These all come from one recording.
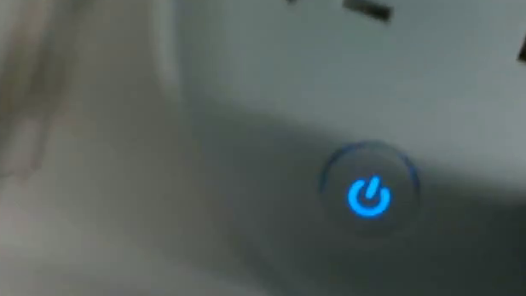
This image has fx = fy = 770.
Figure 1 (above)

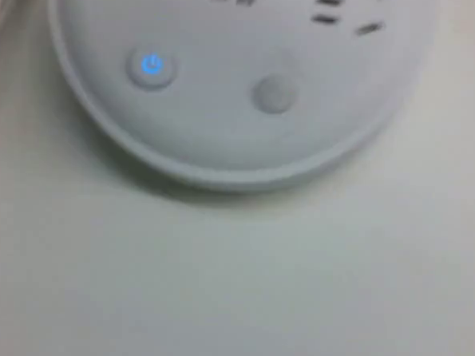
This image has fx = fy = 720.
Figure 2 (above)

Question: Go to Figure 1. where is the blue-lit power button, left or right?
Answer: Right.

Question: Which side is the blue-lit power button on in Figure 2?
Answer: Left.

